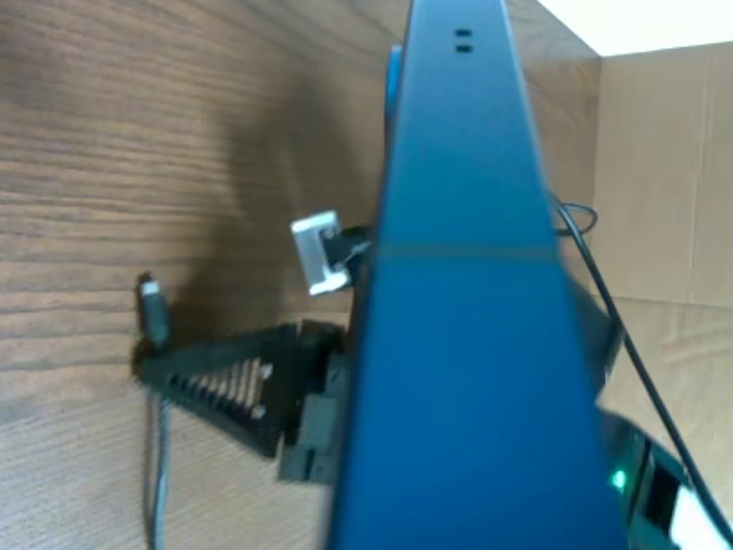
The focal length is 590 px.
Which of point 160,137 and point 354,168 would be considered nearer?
point 160,137

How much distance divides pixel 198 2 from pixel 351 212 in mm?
175

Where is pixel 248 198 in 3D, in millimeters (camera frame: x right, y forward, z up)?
(-71, 370, 47)

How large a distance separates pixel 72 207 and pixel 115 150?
36 mm

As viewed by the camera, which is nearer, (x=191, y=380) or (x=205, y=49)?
(x=191, y=380)

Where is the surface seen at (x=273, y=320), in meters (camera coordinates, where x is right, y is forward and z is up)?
(-0.059, 0.394, -0.030)

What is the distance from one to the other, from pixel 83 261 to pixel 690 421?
92.2 centimetres

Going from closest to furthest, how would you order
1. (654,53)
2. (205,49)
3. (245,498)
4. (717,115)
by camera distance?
(205,49) → (245,498) → (717,115) → (654,53)

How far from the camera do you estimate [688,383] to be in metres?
0.887

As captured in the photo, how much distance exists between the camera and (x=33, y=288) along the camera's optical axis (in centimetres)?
27.4

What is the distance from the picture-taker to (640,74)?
0.927 m

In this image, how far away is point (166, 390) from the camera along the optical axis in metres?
0.303

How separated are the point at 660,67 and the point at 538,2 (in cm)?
31.1

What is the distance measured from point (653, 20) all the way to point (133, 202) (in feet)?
2.564

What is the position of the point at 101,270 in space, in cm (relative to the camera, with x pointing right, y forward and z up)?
(-12.7, 29.9, 0.2)

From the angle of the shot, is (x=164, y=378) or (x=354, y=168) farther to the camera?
(x=354, y=168)

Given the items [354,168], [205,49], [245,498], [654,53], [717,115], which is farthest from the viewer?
[654,53]

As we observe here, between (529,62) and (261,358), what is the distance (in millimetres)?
579

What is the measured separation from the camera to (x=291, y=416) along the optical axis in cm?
28.9

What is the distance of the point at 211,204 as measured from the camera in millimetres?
347

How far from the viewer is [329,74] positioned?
0.421 metres

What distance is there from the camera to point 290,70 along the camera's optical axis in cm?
39.0

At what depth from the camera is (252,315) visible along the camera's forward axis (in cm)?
37.7
